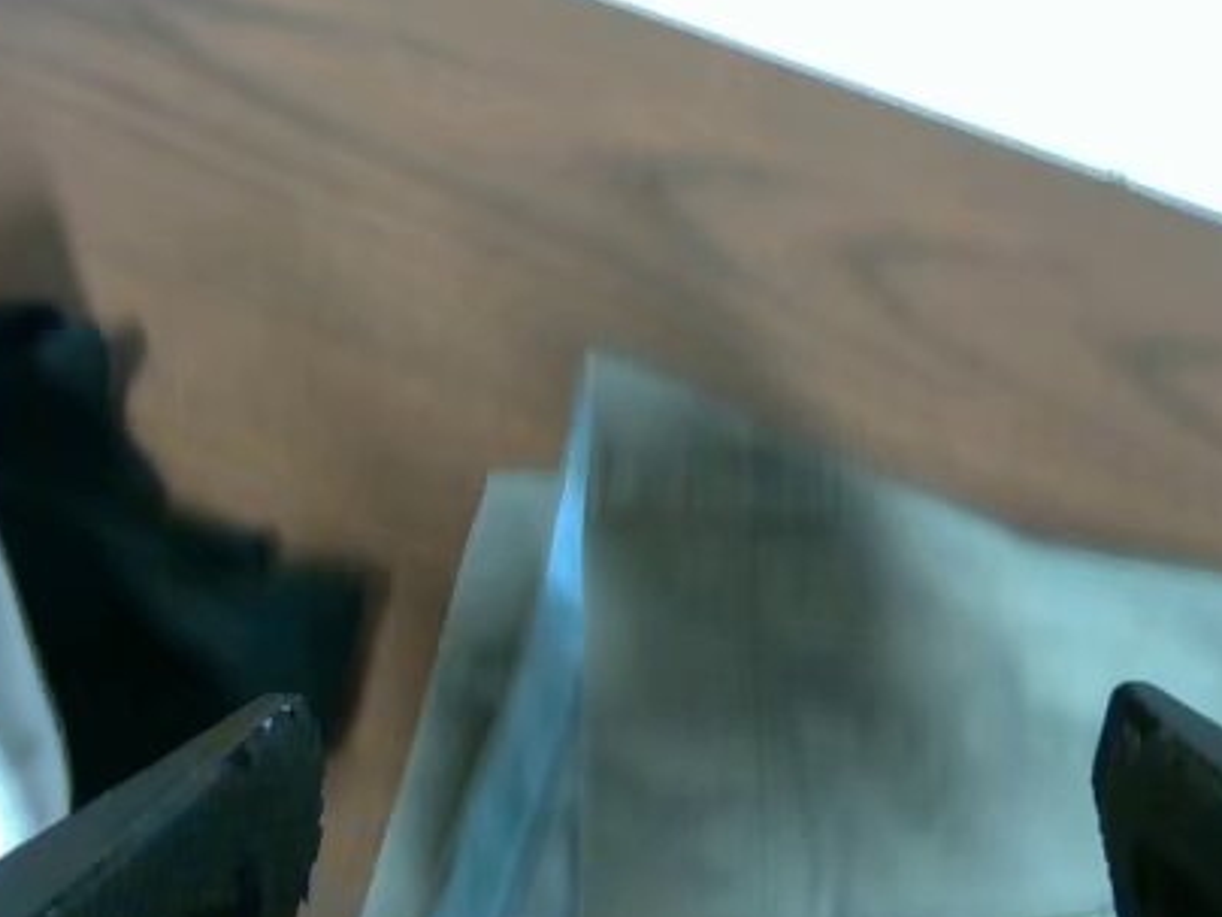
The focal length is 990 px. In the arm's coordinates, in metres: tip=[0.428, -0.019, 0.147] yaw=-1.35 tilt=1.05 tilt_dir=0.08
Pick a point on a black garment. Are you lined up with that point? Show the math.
Black garment: at (173, 627)
Spot straight below the gripper: (520, 908)
Offset right in the image ≈ -0.081 m
Offset up in the image ≈ 0.047 m
Image right, in the arm's axes = (cos(yaw), sin(yaw)) = (cos(-1.35), sin(-1.35)) = (0.219, -0.976)
Image up, in the arm's axes = (-sin(yaw), cos(yaw)) = (0.976, 0.219)
Move = offset right × image right + offset up × image up = -0.081 × (0.219, -0.976) + 0.047 × (0.976, 0.219) = (0.028, 0.089) m
Goal = tip + move = (0.428, -0.019) + (0.028, 0.089) = (0.456, 0.070) m
Length of the move = √(0.028² + 0.089²) = 0.093 m
Lined up (within 0.02 m)? 0.093 ≥ 0.02, so no
